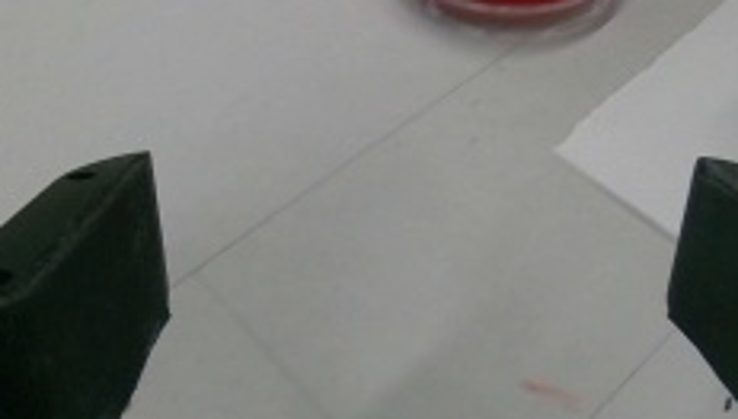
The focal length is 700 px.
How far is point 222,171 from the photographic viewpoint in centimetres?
19.5

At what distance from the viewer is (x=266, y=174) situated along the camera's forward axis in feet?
0.637

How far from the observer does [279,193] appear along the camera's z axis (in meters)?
0.190

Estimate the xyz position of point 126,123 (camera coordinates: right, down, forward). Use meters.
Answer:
(-0.072, -0.025, 0.207)

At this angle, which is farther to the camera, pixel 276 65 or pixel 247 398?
pixel 276 65

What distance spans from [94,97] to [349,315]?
11.0 cm

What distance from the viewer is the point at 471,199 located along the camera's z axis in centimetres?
18.6

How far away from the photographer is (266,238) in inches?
7.12

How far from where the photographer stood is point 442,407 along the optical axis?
0.151 metres

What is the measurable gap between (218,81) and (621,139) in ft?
0.396

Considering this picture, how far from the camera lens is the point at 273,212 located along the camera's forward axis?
18.6cm

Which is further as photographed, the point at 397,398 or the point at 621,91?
the point at 621,91

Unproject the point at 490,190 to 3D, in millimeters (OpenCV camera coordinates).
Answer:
(33, -5, 188)

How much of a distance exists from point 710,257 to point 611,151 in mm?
104

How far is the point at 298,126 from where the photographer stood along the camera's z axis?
0.672ft

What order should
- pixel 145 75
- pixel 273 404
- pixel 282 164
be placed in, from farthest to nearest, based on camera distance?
1. pixel 145 75
2. pixel 282 164
3. pixel 273 404

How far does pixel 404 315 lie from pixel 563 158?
67mm

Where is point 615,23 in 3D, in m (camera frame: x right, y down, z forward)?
(0.079, -0.060, 0.228)

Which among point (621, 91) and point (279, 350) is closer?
point (279, 350)

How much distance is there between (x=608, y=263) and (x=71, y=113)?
159 mm

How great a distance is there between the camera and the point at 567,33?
22.6 centimetres

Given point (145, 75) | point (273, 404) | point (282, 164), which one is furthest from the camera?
point (145, 75)

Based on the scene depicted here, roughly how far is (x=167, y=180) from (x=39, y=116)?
50 mm
